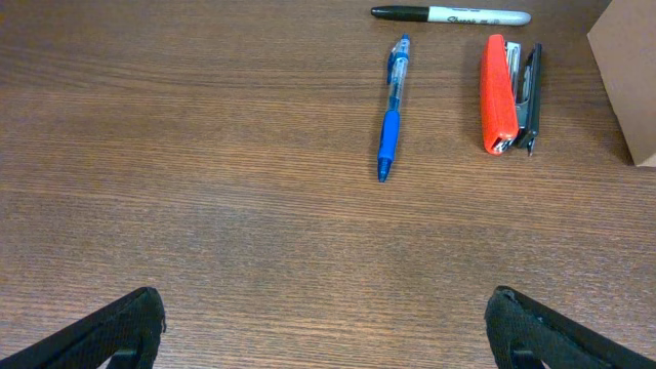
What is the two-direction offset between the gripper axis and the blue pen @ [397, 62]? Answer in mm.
right 55, then up 44
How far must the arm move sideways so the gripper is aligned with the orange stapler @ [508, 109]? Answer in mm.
right 122
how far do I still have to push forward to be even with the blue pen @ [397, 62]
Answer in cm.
21
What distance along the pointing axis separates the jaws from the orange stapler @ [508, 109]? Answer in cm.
15
